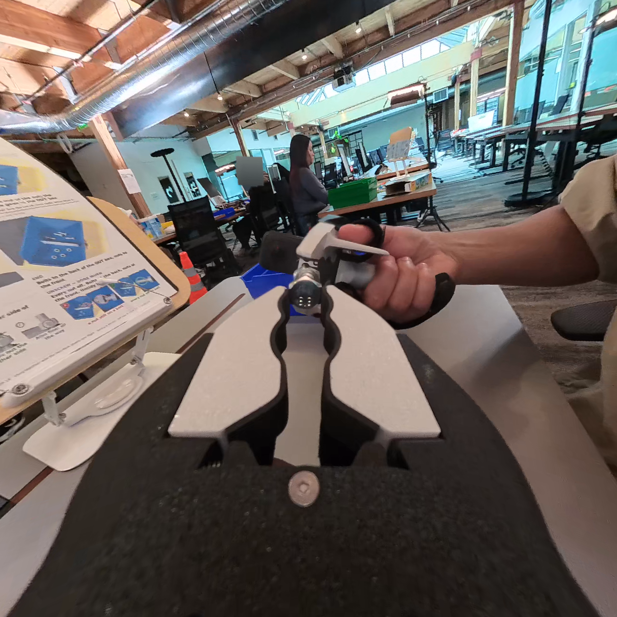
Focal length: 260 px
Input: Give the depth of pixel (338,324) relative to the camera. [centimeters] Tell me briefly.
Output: The camera is separated from pixel (338,324) by 9.9 centimeters.
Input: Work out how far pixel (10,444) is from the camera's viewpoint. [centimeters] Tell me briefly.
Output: Pixel (10,444) has a depth from the camera of 41.0 centimeters.
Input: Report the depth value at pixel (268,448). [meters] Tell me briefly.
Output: Seen from the camera, pixel (268,448) lies at a depth of 0.284 meters.
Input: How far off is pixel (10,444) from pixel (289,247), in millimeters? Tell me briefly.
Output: From pixel (289,247) to pixel (10,444) it is 545 millimeters.
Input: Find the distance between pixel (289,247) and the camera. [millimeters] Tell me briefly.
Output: The camera sees pixel (289,247) at a depth of 296 millimeters.
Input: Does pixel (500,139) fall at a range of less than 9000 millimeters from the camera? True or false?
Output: True
